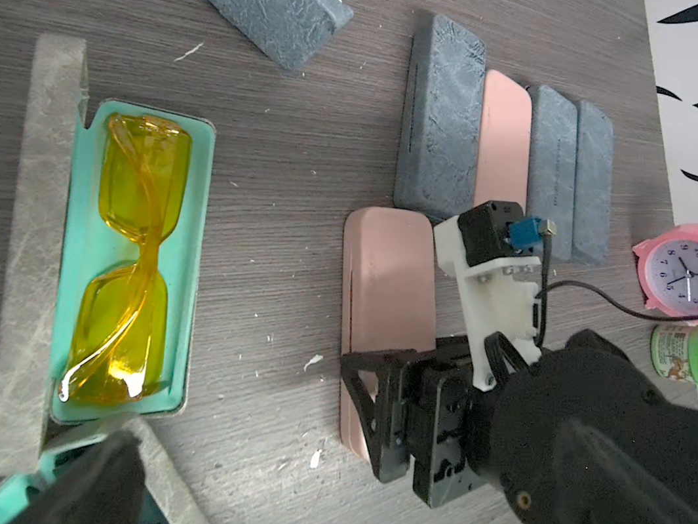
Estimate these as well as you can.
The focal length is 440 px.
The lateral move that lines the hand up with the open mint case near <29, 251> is 0.117 m left.
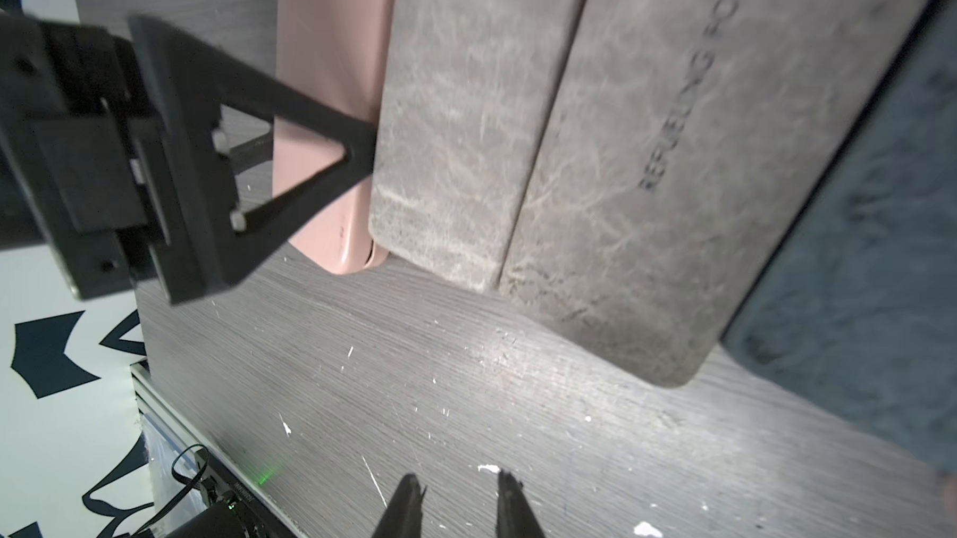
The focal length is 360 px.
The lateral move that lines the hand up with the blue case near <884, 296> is 0.089 m right.
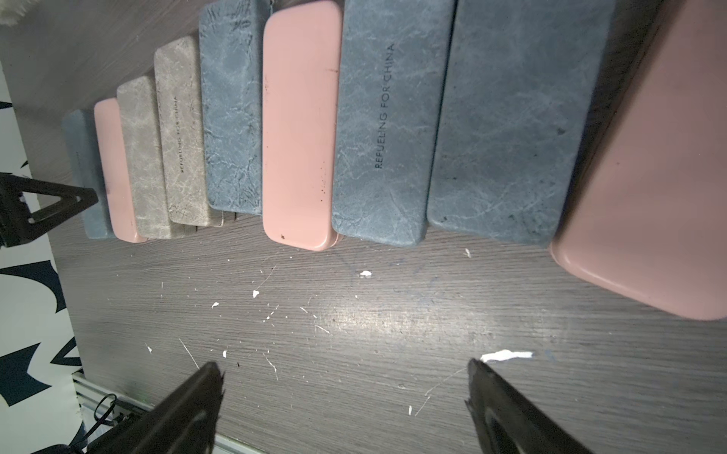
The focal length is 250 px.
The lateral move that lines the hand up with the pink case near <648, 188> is 0.130 m right.
